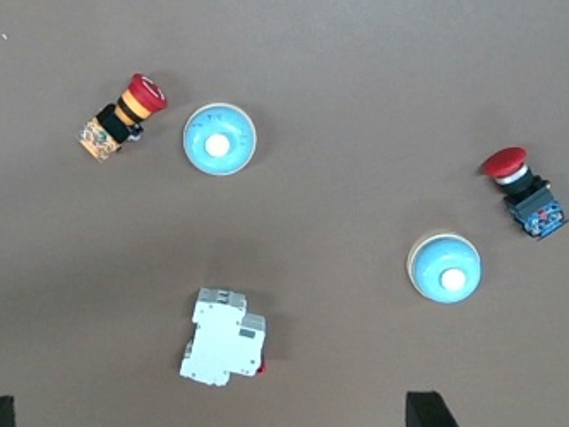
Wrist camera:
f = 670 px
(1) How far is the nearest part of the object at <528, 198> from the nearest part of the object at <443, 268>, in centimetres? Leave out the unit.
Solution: 4.4
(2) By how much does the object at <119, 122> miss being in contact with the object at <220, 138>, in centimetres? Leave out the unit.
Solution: 2.3
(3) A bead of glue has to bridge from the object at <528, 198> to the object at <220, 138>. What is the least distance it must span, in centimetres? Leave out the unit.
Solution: 19.9
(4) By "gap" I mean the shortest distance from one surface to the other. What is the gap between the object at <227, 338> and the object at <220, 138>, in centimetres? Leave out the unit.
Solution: 10.6
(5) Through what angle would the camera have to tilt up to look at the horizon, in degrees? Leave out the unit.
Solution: 76
